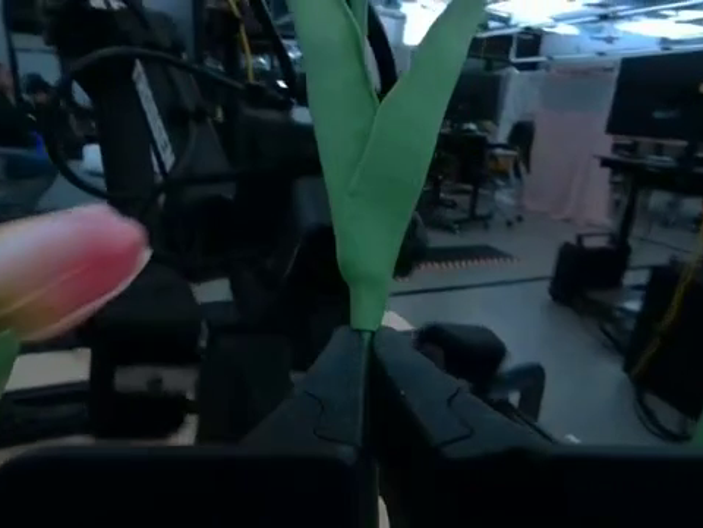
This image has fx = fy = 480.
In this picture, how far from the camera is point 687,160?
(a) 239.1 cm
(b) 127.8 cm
a
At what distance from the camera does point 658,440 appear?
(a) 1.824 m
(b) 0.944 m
a
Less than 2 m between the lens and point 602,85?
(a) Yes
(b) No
b
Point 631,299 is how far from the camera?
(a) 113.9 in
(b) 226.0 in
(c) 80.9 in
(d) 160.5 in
a
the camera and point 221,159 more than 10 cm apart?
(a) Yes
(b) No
a
